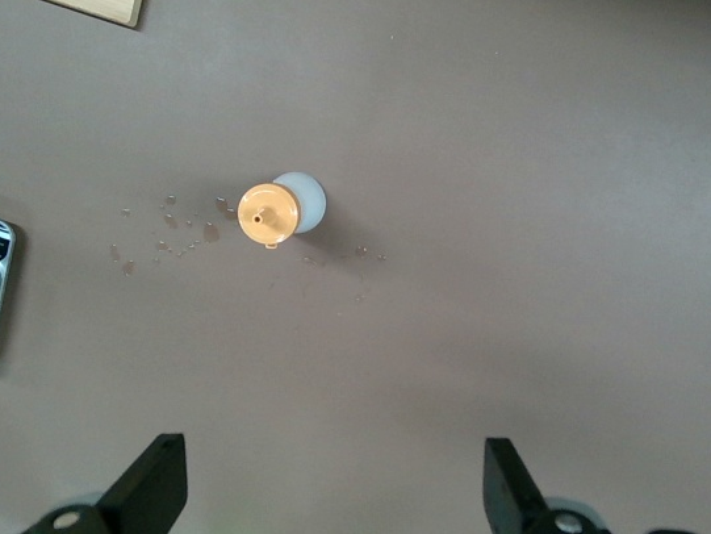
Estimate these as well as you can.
Estimate the camera's range to pixel [436, 391].
641 millimetres
What's the z-distance of pixel [149, 72] from the camera?
583 millimetres
What's the distance to pixel [82, 337] from the camera position?
648 millimetres
Estimate the real-world distance between pixel [149, 72] and pixel [436, 391].
511 millimetres
how far away is pixel [614, 309] from pixel [82, 337]
663 millimetres
Range to pixel [609, 425]?
639 millimetres
What's the camera depth reading for pixel [614, 309]?
612 millimetres
Checking: how far is pixel [609, 425] from pixel [239, 37]?
652 millimetres
